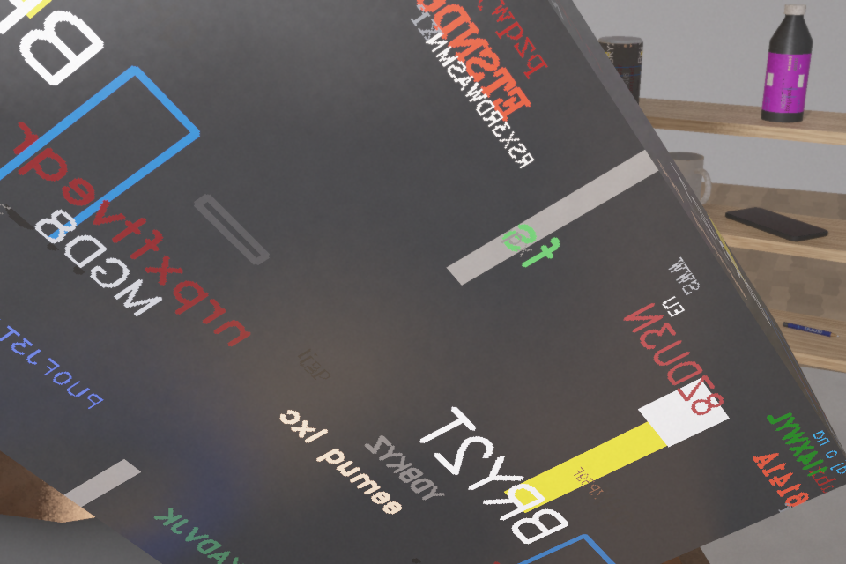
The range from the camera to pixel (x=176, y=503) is 217 millimetres.
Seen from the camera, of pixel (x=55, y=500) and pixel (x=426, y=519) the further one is pixel (x=55, y=500).
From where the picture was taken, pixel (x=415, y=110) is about 160 millimetres away.
